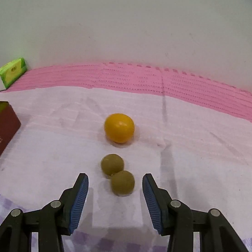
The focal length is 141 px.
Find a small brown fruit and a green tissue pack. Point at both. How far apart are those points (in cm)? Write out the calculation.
Small brown fruit: pixel (123, 182), depth ≈ 12.9 cm
Green tissue pack: pixel (7, 74), depth ≈ 31.2 cm
Offset across the image ≈ 43.0 cm
Depth offset = 31.2 - 12.9 = 18.3 cm
Distance = sqrt(offset across the image^2 + depth offset^2) = sqrt(43.0^2 + 18.3^2) = 46.7 cm
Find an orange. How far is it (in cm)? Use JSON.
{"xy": [119, 127], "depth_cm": 16.4}
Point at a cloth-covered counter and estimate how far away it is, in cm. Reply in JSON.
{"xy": [196, 159], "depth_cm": 16.3}
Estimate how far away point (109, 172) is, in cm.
14.4
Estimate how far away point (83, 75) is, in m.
0.318
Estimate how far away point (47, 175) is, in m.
0.154
